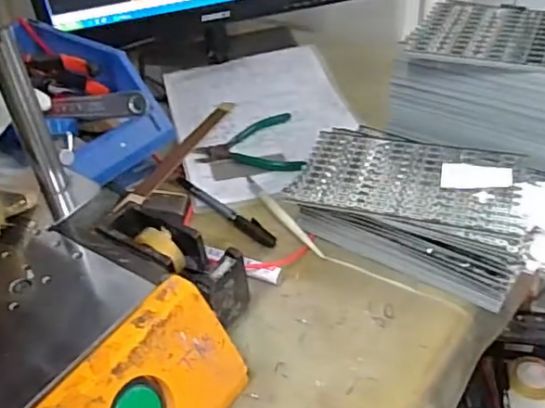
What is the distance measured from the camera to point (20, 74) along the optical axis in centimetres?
44.4

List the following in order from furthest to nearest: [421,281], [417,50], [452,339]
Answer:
[417,50], [421,281], [452,339]

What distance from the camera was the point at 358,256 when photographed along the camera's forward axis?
0.540 metres

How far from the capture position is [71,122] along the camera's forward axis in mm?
622

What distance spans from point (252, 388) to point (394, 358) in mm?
113

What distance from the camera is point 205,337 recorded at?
16.12 inches

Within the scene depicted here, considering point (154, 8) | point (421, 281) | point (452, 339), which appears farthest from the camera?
point (154, 8)

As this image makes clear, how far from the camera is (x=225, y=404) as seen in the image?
420 mm

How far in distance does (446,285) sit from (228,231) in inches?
8.11

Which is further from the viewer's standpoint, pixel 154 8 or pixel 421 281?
pixel 154 8

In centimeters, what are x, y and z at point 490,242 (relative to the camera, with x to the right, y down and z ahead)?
(17.1, 3.1, 47.1)

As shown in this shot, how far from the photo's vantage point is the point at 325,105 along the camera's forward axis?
0.739 m

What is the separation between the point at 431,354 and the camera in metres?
0.454

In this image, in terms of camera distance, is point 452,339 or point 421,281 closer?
point 452,339

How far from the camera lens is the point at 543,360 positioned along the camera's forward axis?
68.0 cm

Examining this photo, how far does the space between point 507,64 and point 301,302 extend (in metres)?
0.282

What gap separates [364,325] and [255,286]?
0.334ft

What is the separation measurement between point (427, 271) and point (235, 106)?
0.348m

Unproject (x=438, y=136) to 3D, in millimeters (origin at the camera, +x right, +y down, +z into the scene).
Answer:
(168, -67, 613)

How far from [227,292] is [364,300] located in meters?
0.125

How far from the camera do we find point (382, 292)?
508 millimetres

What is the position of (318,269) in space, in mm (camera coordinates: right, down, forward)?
(41, 60, 530)

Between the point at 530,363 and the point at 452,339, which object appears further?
the point at 530,363
